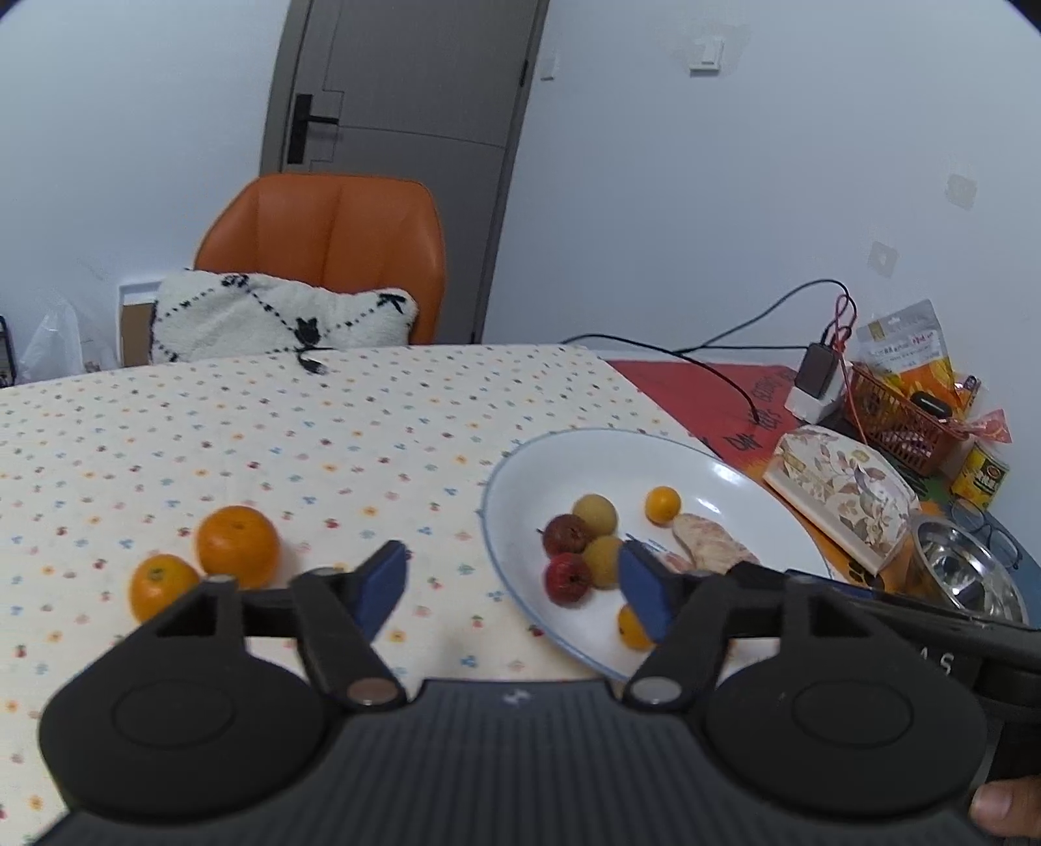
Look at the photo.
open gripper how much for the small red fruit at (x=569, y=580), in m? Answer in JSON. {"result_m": 0.024}
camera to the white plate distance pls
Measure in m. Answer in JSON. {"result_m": 0.287}
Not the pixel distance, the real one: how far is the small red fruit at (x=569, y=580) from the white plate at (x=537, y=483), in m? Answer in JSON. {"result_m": 0.073}
